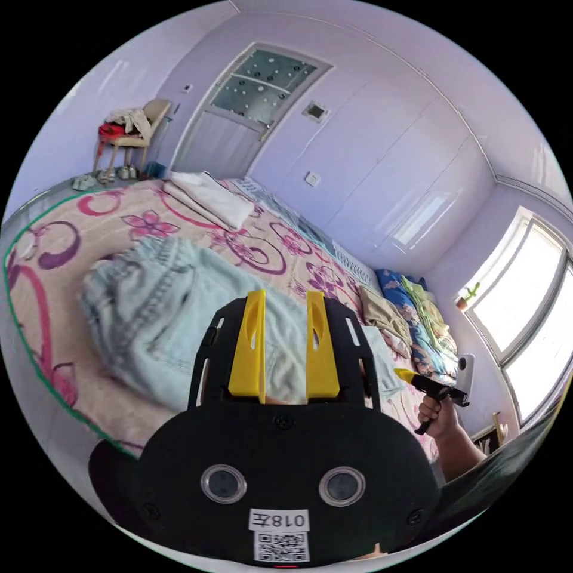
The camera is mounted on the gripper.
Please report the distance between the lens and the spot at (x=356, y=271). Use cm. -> about 134.5 centimetres
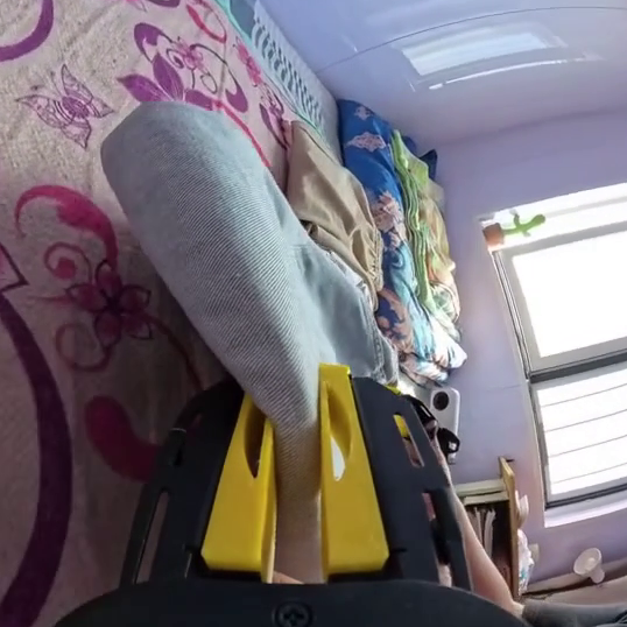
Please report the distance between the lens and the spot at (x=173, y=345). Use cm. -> about 24.9 centimetres
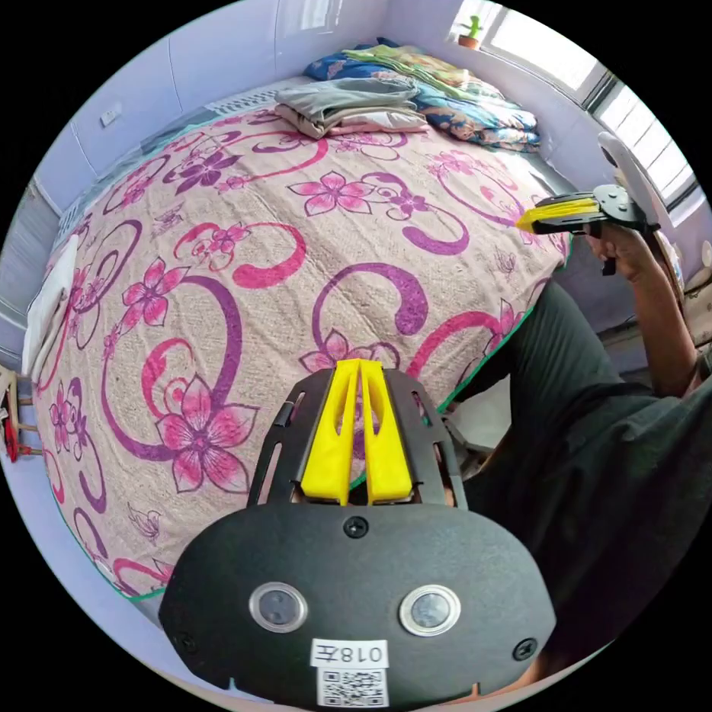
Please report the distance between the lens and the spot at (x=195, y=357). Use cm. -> about 21.1 centimetres
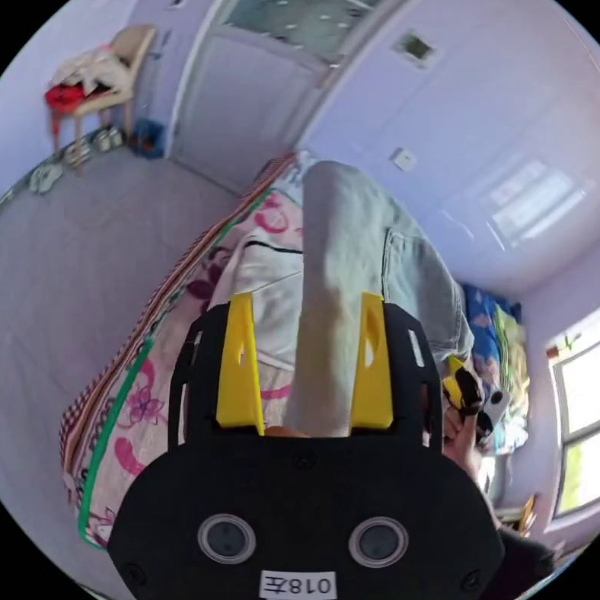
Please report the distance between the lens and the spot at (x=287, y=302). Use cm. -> about 47.8 centimetres
